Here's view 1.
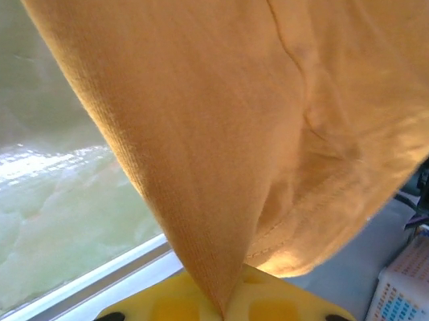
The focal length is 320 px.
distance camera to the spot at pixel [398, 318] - 0.597 meters
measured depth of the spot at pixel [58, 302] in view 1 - 0.165 meters
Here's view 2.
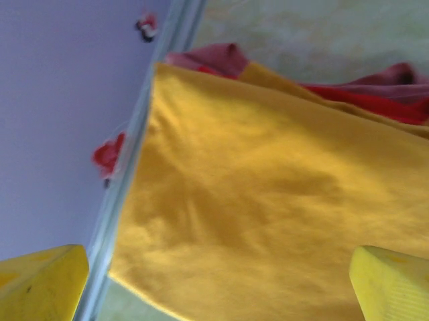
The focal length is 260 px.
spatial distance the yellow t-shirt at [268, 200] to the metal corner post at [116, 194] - 0.249 meters
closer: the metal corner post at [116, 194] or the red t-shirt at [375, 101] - The red t-shirt
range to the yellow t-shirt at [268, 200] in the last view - 0.188 meters
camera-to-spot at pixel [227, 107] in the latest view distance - 0.182 meters
